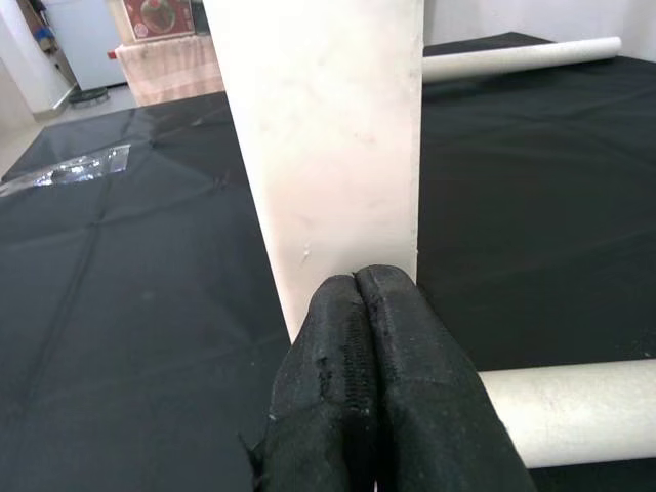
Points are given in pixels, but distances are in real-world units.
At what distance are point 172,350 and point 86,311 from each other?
0.266ft

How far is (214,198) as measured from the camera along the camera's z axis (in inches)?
14.73

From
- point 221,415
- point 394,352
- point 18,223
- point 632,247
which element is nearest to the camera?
point 394,352

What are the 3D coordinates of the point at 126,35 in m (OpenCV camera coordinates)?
(-0.614, -0.620, 1.179)

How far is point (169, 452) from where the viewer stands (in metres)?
0.194

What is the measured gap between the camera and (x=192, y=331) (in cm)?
25.2

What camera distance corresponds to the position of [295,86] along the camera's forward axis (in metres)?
0.085

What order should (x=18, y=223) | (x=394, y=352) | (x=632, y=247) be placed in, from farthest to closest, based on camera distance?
(x=18, y=223) > (x=632, y=247) > (x=394, y=352)

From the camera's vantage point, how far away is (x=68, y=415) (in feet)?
0.700

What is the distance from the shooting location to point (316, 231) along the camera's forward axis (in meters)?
0.100

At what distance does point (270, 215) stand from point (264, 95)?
0.090 ft

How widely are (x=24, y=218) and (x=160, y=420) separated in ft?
0.951

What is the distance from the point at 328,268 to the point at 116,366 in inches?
7.63

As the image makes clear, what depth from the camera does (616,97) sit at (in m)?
0.484

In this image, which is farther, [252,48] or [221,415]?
[221,415]

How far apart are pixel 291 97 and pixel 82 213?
1.211 ft

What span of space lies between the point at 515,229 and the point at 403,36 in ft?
0.808

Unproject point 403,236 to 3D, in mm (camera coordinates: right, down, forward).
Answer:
(16, -3, 102)

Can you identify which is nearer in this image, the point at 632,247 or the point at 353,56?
the point at 353,56

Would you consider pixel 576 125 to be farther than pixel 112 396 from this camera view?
Yes

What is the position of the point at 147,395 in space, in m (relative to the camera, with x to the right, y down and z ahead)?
(-0.102, 0.077, 0.219)

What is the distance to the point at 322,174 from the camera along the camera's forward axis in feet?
0.307

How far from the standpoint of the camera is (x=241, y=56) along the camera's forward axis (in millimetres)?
82
